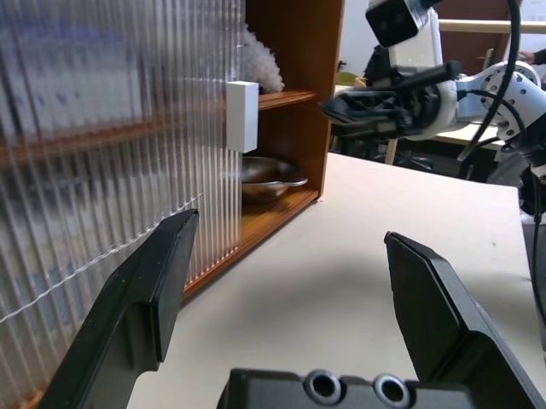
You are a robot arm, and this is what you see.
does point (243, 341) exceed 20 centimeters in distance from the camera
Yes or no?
Yes.
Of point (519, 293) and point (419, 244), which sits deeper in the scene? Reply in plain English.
Looking at point (519, 293) and point (419, 244), the one further back is point (519, 293).
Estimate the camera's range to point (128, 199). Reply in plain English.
In this image, the depth of point (128, 199) is roughly 22.8 centimeters.
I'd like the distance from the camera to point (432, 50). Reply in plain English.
The distance from the camera to point (432, 50) is 30.7 centimeters.
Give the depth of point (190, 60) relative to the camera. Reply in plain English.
Along the camera's viewing axis, point (190, 60) is 24.1 centimeters out.
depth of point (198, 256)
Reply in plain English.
Point (198, 256) is at a depth of 31.1 centimeters.
